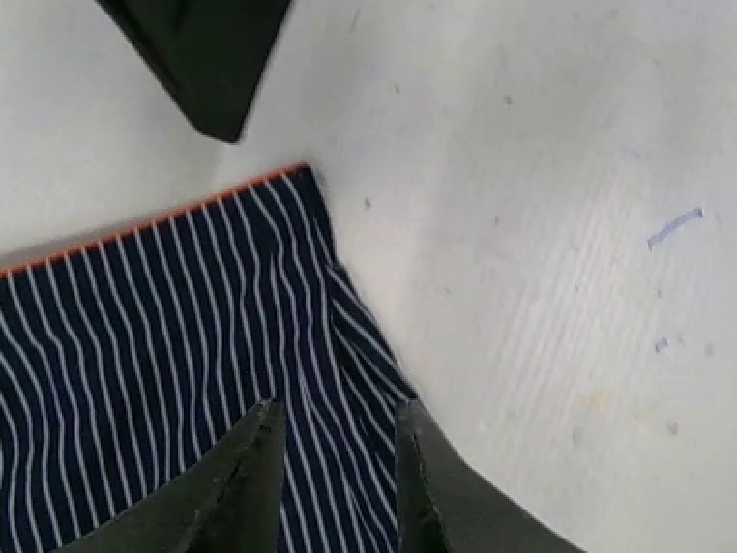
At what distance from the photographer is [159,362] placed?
0.275 metres

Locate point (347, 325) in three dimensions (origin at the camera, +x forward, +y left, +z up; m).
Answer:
(0.277, 0.008, -0.018)

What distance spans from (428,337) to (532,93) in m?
0.100

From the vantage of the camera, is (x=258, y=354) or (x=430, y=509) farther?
(x=258, y=354)

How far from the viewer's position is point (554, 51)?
284 millimetres

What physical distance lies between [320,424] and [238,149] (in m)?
0.106

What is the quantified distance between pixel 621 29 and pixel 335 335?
15.8 centimetres

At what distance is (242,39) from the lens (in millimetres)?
170

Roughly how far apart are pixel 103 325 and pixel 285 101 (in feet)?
0.349

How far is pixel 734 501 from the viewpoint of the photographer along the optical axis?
0.273 meters

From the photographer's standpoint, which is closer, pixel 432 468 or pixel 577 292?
pixel 432 468

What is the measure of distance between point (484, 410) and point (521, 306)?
41 millimetres

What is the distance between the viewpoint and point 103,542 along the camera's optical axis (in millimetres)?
80

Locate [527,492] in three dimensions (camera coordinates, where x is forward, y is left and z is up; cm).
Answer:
(27.4, -5.8, -7.9)

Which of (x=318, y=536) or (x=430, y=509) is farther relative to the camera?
(x=318, y=536)

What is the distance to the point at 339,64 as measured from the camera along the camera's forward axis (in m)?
0.285

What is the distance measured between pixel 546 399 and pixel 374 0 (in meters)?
0.163

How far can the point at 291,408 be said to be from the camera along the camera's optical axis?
27.2cm

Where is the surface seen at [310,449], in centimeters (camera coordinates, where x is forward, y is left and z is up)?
(27.1, 2.1, -6.2)

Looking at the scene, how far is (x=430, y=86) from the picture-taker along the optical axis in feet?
0.932

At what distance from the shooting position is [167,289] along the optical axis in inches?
10.87
